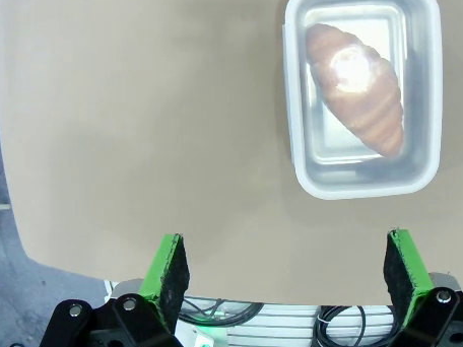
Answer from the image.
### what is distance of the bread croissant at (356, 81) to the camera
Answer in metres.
I'd say 0.310 metres.

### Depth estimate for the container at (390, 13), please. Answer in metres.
Roughly 0.335 metres.

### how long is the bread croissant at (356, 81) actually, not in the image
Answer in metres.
It measures roughly 0.126 metres.

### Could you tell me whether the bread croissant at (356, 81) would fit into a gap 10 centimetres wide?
Yes

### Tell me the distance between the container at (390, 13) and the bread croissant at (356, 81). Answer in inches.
They're about 3.5 inches apart.

